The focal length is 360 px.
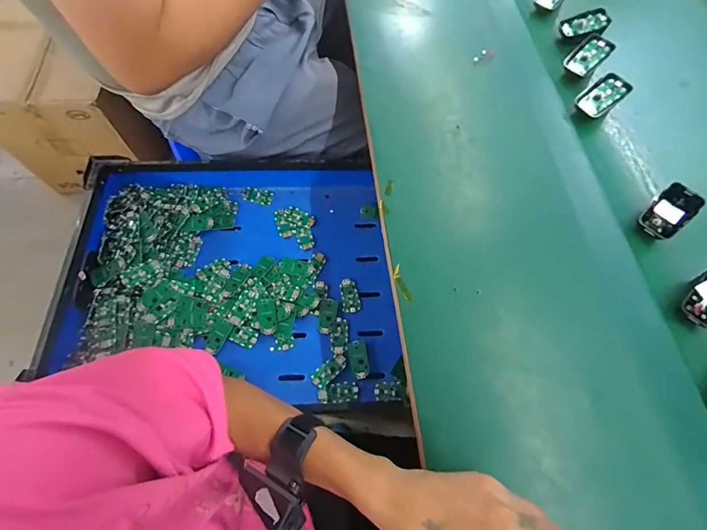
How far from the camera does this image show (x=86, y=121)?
1050 millimetres

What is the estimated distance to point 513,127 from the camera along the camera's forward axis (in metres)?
0.53

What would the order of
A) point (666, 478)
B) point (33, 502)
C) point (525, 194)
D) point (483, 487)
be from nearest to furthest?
point (33, 502), point (483, 487), point (666, 478), point (525, 194)

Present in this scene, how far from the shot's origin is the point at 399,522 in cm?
26.8

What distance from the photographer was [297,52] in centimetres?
65.4

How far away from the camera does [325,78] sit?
2.131ft

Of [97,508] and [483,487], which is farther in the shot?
[483,487]

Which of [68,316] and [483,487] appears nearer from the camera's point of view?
[483,487]

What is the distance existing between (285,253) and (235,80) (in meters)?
0.31

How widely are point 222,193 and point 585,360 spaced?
678 mm

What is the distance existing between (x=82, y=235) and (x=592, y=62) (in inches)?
34.71

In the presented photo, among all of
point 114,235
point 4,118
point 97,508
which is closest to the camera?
point 97,508

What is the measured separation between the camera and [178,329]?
2.049 ft

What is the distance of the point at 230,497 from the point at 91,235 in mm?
521

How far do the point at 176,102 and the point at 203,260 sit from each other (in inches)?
10.90

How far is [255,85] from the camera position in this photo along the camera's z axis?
616 millimetres

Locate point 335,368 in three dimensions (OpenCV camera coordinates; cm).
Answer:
(-3.0, 17.5, 61.2)

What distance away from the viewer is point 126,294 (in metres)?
0.64

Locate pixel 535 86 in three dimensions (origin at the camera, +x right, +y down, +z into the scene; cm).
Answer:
(28.4, -27.9, 56.7)

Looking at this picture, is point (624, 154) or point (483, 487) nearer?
point (483, 487)

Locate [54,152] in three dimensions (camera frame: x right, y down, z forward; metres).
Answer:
(-0.983, -0.369, 1.191)

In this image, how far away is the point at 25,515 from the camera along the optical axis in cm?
14.7

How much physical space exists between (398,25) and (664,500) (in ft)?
2.39
